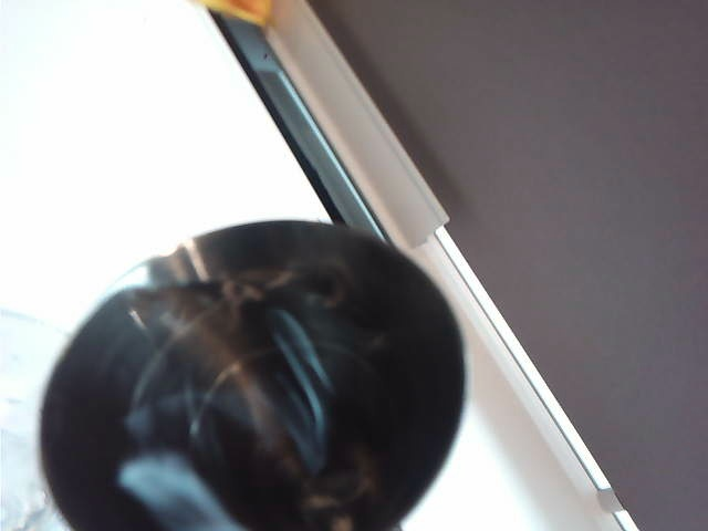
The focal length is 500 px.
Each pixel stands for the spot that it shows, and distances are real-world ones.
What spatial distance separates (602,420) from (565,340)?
8.2 centimetres

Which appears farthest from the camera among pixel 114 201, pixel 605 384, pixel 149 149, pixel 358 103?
pixel 358 103

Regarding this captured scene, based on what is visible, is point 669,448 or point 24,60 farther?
point 669,448

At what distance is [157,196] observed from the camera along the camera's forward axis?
1.297 feet

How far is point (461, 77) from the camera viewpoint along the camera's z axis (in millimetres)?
501

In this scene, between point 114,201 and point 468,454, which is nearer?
point 114,201

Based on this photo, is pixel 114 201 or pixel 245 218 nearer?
pixel 114 201

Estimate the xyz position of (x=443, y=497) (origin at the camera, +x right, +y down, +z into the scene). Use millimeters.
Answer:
(65, 183, 397)

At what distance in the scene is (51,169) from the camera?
1.173 ft

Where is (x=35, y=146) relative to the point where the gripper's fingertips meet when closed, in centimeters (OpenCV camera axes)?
(-22.2, -12.1, 26.4)

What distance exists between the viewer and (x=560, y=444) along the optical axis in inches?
20.24

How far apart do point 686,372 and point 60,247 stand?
484mm

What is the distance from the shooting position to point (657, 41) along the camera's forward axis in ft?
1.251

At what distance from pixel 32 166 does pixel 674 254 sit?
0.485 m

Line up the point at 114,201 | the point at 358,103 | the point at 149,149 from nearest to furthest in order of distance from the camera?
the point at 114,201 < the point at 149,149 < the point at 358,103

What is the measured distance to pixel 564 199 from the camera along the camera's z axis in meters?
0.456

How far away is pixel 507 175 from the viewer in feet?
1.604

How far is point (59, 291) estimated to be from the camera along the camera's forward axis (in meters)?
0.315

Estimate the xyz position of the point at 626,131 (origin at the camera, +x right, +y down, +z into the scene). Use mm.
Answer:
(215, -107, 409)

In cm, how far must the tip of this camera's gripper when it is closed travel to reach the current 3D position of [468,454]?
37.8

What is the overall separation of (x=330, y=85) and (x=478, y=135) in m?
0.186

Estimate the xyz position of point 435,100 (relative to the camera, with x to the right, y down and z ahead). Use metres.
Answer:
(0.078, -0.171, 0.526)

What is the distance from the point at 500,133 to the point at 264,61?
28.1 cm

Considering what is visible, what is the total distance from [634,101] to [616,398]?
261mm

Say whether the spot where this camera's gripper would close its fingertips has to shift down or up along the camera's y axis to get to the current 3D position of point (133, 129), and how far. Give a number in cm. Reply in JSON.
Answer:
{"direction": "up", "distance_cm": 14.8}

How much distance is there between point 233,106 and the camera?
0.505 metres

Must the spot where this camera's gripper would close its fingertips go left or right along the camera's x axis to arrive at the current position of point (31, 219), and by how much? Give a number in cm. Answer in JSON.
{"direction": "left", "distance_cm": 20.6}
